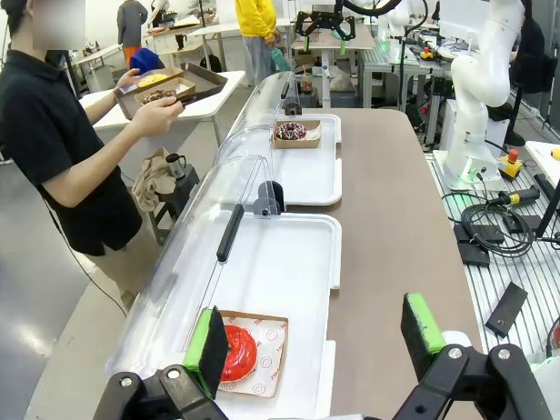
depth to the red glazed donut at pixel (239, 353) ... 0.4m.
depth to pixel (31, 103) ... 0.5m.
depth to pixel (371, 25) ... 2.6m.
